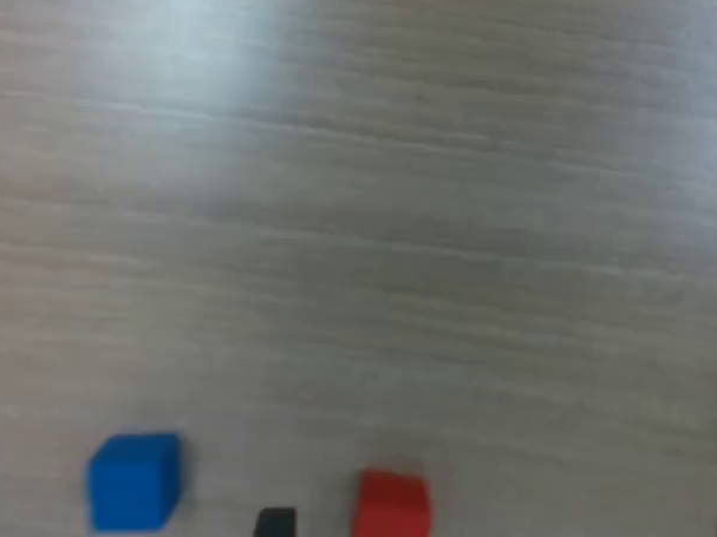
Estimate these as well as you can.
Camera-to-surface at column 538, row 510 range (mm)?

Roughly 275 millimetres

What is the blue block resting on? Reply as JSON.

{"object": "blue block", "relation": "on", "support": "wood-grain surface"}

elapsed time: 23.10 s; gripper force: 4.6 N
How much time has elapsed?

The elapsed time is 23.10 s.

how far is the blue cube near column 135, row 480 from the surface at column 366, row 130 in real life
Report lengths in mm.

Roughly 145 millimetres

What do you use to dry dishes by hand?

A dish towel

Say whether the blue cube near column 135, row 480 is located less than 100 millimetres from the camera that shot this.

No

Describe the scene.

The photo looks down on a greyish-brown, wood-grain surface with soft glare near the top. A blue block and a red block sit near the bottom, with a small dark object between them at the edge. Most of the surface is empty, and the image is a little blurry.

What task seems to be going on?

Picking up or sorting blocks

